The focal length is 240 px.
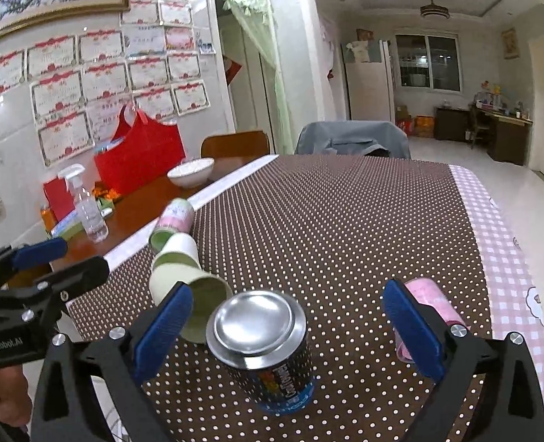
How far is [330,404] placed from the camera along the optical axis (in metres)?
0.163

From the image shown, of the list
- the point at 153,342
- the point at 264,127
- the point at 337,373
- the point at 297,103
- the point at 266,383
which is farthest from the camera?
the point at 264,127

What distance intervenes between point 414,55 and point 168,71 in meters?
4.626

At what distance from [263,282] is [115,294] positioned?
262 millimetres

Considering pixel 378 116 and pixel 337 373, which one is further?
pixel 378 116

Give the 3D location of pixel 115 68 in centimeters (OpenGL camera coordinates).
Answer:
(-79.7, 74.3, -82.0)

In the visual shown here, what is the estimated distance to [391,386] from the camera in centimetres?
16.1

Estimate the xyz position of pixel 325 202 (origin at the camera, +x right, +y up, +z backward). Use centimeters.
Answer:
(11.3, 4.0, -49.6)

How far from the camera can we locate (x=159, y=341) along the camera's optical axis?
82 millimetres

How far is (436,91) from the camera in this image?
335.9 centimetres

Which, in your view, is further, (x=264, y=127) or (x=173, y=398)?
(x=264, y=127)

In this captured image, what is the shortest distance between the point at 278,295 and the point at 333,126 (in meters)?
0.999

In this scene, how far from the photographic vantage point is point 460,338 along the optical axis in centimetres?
5.8

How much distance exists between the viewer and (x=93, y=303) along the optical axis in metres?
0.317

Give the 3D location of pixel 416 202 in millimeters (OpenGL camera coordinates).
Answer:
(296, 37, -427)

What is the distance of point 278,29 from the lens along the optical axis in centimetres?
190.9

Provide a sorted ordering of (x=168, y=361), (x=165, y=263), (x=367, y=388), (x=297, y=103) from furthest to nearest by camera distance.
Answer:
(x=297, y=103) → (x=165, y=263) → (x=168, y=361) → (x=367, y=388)

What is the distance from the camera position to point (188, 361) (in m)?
0.223

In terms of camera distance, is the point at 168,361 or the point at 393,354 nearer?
the point at 393,354

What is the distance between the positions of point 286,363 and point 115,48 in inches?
55.19

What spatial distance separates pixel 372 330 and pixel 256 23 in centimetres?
237.5

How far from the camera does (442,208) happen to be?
38.7 centimetres

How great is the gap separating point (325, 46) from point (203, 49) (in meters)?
1.645
